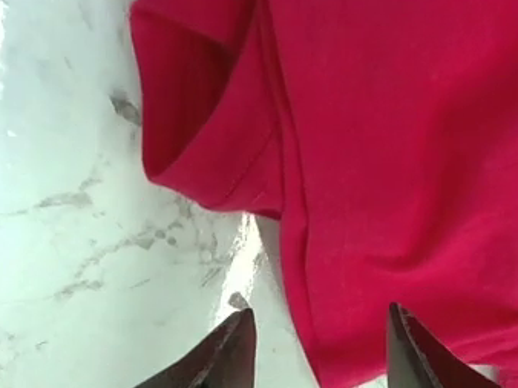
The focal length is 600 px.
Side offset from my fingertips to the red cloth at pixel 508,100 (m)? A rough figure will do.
Right: 0.07 metres

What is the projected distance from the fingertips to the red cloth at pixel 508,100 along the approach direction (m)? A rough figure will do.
About 0.10 metres

